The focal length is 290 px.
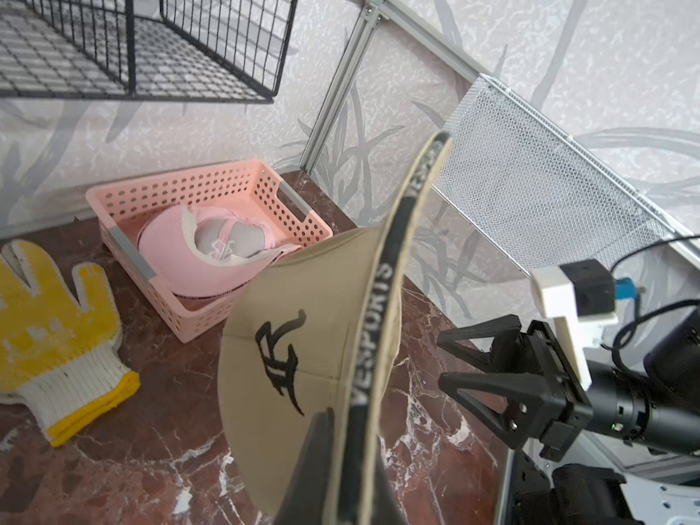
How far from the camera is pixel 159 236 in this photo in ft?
1.24

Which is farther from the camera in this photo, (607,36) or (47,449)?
(607,36)

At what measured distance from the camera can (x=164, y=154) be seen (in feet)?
1.60

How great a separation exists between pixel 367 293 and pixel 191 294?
35.0cm

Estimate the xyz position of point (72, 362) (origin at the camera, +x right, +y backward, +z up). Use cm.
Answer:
(-29.1, -29.9, -9.8)

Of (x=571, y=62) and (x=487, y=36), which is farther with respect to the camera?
(x=487, y=36)

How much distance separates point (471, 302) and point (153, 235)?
2.198 feet

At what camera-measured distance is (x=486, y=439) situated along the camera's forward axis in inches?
20.96

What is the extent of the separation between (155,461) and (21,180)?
363 mm

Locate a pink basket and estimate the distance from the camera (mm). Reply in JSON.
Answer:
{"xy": [213, 182], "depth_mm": 505}

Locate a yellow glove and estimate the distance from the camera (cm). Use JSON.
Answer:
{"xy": [12, 318], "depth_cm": 29.7}

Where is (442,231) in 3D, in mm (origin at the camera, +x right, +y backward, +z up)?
(219, -712, 69)

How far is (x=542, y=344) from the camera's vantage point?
27.4 centimetres

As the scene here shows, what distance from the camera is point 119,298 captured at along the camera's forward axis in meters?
0.37

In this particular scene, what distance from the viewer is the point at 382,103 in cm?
68.4

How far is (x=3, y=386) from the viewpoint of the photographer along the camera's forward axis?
26.2 cm

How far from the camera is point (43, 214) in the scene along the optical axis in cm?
39.7

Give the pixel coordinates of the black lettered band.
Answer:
(380, 318)

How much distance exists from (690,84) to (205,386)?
786 millimetres

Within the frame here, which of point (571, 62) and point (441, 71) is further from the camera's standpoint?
point (441, 71)
